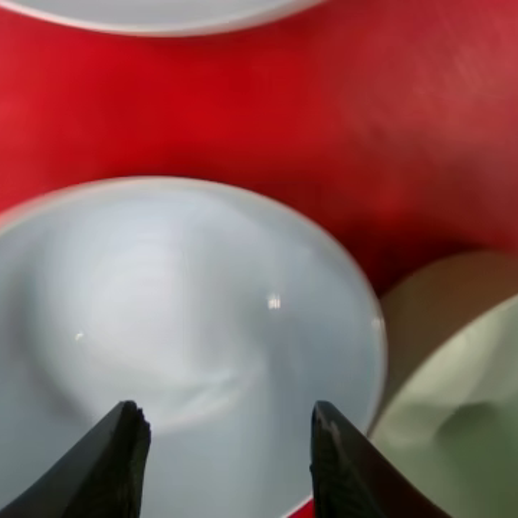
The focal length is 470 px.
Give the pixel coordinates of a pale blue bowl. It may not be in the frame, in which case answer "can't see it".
[128, 331]

